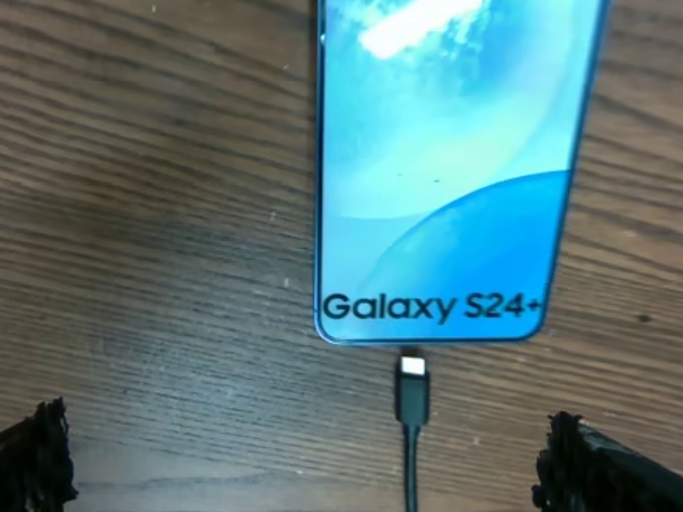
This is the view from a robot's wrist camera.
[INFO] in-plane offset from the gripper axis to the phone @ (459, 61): 40 mm right, 62 mm up.
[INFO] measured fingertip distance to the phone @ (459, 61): 106 mm.
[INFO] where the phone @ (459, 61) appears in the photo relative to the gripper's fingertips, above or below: Above.
